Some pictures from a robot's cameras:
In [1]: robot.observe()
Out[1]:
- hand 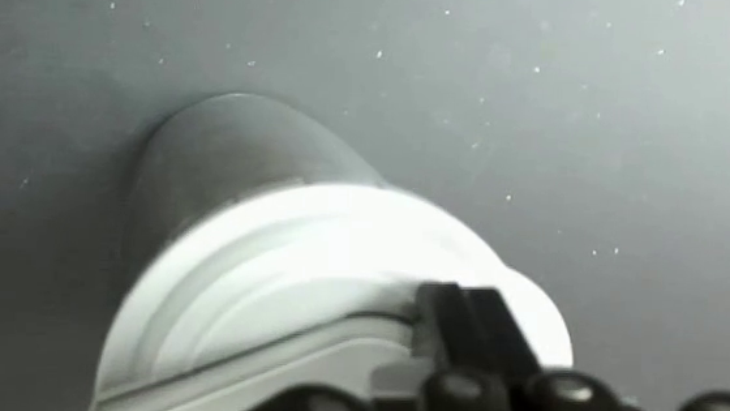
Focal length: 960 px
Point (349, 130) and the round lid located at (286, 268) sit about 24 cm from each other.
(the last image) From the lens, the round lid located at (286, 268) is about 17 cm away.
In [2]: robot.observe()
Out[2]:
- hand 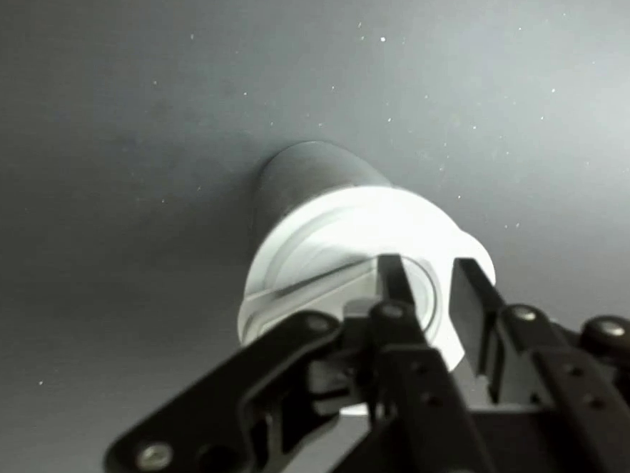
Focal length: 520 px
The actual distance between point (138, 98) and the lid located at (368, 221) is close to 27 cm.
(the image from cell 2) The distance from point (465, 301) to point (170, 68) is 31 cm.
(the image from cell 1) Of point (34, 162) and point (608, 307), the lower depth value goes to point (34, 162).
